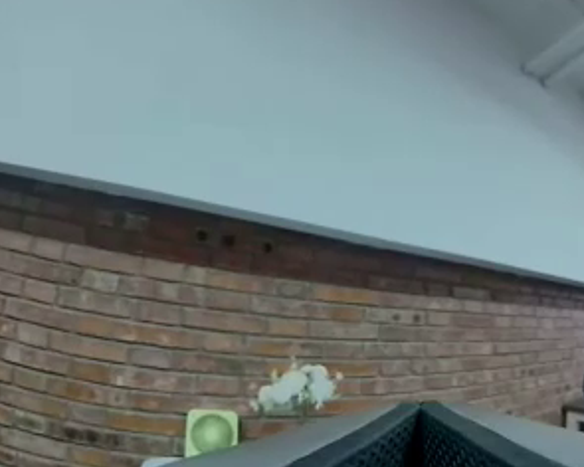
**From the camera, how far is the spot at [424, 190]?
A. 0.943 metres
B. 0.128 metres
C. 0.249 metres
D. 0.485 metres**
A

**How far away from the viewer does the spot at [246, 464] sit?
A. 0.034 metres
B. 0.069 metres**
B

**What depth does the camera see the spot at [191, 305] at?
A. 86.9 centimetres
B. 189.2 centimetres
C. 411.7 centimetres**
A

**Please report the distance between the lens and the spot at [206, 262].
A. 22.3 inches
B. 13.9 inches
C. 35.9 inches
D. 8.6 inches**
C

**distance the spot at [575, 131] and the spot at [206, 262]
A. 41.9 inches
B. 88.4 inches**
B

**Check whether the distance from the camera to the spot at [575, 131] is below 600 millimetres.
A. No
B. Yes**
A

